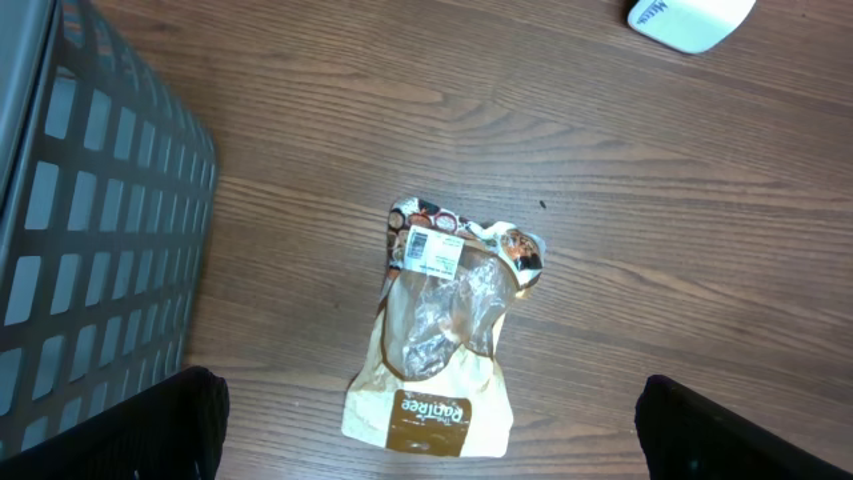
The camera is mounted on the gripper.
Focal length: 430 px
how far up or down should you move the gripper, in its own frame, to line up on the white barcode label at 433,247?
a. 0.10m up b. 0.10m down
b.
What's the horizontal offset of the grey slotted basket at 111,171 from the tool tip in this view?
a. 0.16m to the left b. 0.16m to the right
a.
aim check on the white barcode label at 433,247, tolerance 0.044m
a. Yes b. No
b.
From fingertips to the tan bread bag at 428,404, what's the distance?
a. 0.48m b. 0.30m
b.
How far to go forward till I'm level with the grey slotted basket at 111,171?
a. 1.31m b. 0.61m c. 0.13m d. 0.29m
c.
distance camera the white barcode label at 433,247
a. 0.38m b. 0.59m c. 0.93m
a.
